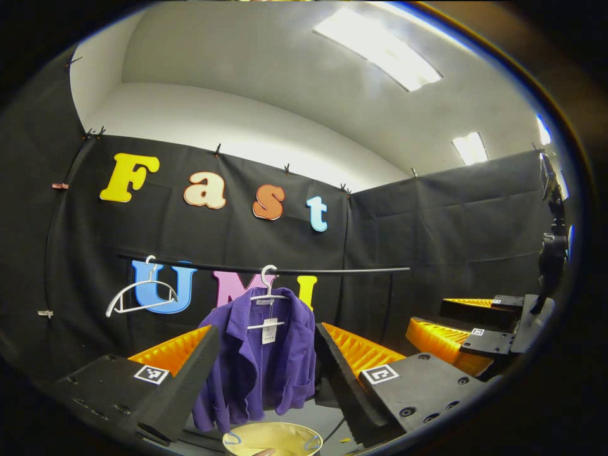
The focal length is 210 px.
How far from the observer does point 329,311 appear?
124.0 cm

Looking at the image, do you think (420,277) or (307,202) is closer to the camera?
(420,277)

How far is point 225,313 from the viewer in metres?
0.403

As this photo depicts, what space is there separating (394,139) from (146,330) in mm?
3114

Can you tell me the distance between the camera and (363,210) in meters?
1.474

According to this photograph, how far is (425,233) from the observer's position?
109.3cm

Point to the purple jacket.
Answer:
(258, 354)

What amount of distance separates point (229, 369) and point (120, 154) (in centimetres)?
128.3

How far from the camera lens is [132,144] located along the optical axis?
764 millimetres

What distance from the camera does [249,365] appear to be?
0.351m

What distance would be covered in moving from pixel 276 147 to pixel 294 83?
92.5 cm

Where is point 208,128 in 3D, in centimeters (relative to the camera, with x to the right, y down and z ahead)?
(-78.3, -100.5, 142.1)

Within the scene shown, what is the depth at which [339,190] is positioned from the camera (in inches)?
63.66

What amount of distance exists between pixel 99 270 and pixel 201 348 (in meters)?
0.989

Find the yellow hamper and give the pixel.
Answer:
[273, 438]

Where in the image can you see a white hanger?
(268,294)

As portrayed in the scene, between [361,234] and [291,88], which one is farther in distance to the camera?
[291,88]

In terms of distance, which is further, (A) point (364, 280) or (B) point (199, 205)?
(A) point (364, 280)

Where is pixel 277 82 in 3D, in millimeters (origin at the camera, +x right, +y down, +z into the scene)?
(-185, -1803, 1658)

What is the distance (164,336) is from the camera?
0.647 m
